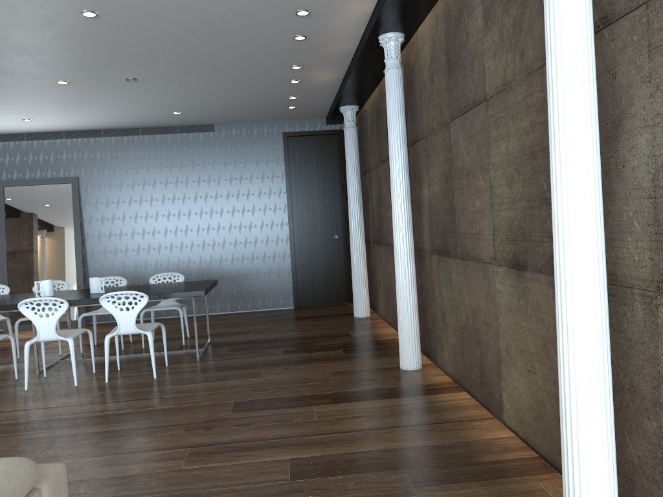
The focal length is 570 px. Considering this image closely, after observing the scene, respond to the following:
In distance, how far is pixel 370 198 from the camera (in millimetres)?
8045

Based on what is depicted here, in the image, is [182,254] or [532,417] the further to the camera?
[182,254]

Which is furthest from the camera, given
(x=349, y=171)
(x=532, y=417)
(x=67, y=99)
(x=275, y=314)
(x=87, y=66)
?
(x=275, y=314)

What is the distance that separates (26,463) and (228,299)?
7.50 meters

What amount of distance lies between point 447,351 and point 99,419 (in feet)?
8.93

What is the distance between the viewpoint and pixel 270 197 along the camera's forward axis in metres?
9.13

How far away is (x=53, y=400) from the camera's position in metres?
4.77

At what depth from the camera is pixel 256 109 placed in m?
8.10

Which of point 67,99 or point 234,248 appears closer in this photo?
point 67,99

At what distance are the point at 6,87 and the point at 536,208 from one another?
578cm

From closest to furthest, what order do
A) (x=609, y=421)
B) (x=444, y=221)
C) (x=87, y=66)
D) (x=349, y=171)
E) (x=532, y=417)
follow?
(x=609, y=421) < (x=532, y=417) < (x=444, y=221) < (x=87, y=66) < (x=349, y=171)

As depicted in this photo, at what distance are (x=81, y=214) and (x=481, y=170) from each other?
7.10 m

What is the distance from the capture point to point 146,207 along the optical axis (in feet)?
29.4

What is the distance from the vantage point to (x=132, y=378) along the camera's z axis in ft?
17.5

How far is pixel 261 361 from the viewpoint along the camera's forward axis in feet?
18.7

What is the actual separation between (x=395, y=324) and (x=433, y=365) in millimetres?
1755

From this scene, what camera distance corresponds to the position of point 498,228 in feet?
11.2

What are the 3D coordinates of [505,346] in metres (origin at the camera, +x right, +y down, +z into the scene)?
(1.05, 0.59, 3.44)

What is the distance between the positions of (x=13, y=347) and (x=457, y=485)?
15.1 feet

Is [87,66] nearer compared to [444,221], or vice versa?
[444,221]

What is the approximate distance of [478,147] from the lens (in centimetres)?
368

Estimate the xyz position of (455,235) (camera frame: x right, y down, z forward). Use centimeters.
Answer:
(92, -10, 428)

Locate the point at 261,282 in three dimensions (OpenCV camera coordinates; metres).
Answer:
(-1.12, 0.54, 9.17)
